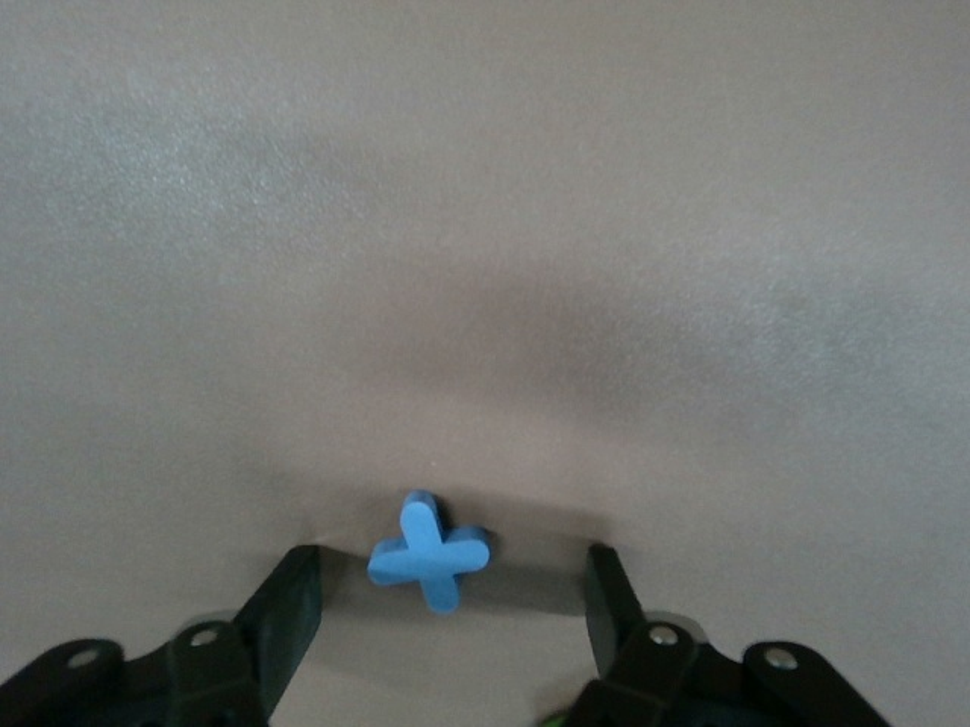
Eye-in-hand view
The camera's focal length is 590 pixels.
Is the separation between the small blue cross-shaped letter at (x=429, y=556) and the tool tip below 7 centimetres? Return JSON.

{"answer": true}

